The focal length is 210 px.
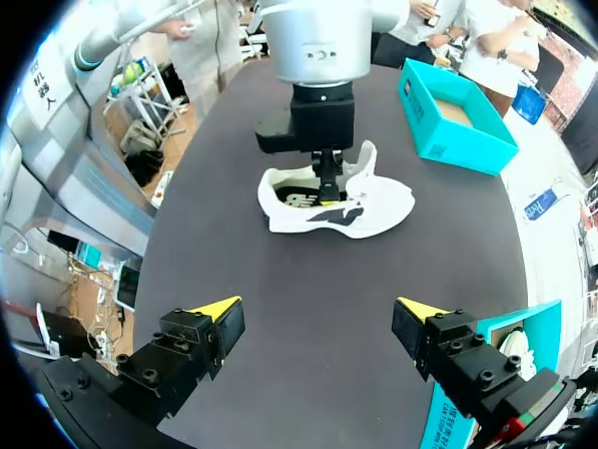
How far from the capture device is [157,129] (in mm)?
1594

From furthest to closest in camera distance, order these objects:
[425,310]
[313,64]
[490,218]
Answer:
[490,218] → [313,64] → [425,310]

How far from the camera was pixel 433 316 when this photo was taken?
0.071 meters

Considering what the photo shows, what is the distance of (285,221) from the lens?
1.220ft

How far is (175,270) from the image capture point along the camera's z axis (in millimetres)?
383

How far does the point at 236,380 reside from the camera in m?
0.292

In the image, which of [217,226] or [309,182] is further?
[217,226]

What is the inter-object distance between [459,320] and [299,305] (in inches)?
12.18

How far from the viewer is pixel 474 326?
5.5 centimetres

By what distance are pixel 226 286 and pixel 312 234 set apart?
7.46 inches

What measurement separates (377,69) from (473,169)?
1.927 ft

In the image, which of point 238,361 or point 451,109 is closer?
point 238,361

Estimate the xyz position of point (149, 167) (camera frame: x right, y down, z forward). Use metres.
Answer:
(-1.321, -0.486, 1.462)

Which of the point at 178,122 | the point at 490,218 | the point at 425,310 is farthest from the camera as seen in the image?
the point at 178,122

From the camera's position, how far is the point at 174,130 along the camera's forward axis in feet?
5.685

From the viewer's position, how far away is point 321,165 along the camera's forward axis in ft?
0.795

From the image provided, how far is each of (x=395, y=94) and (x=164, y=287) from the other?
0.882 m

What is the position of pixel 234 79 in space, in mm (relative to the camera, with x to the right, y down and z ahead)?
(-277, -585, 685)

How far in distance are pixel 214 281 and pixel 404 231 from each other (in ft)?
1.260

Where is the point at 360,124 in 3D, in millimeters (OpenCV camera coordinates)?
(163, -275, 516)

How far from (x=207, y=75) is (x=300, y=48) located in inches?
39.56

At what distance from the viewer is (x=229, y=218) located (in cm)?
42.2

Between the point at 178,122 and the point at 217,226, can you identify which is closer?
the point at 217,226
